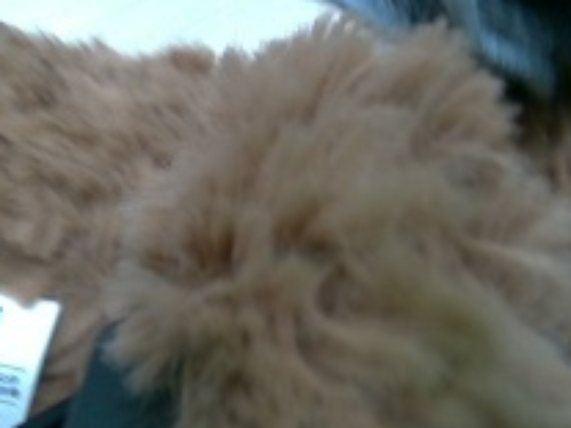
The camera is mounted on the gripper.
farther one between pixel <484, 412> and pixel <166, 12>: Pixel <166, 12>
lens-to-pixel <415, 418> distance: 0.061 meters
pixel <263, 17> depth beyond pixel <517, 4>: 0.244 meters
